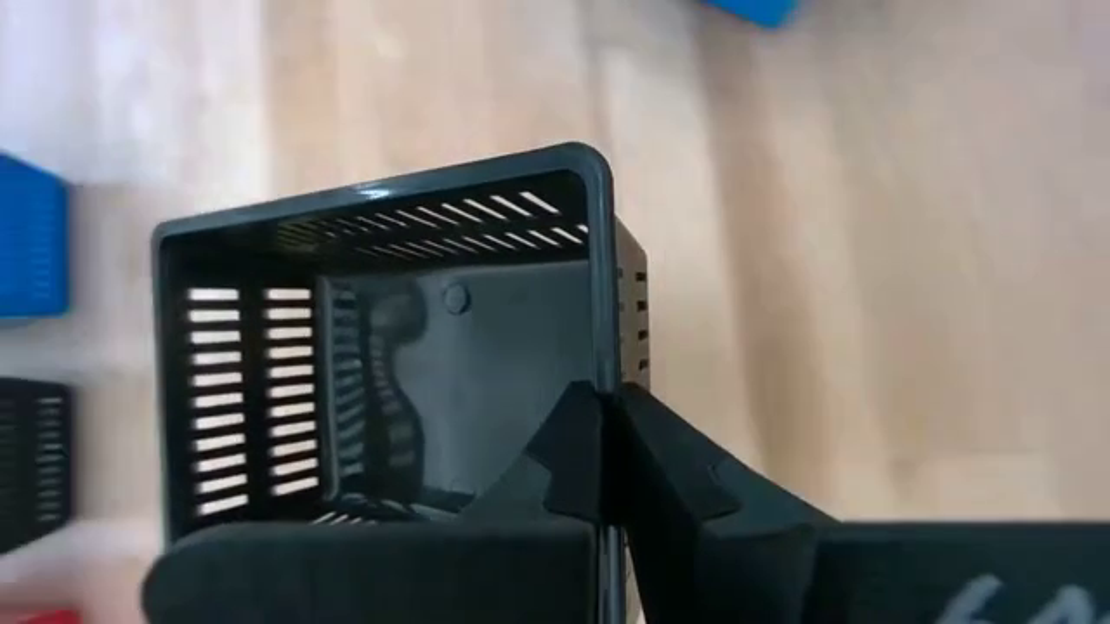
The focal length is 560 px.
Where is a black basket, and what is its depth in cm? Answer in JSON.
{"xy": [37, 434], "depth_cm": 33.1}
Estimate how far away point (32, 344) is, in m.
0.361
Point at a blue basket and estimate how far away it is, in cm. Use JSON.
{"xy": [32, 191], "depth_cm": 34.6}
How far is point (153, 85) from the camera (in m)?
0.344
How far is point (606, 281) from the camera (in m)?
0.098
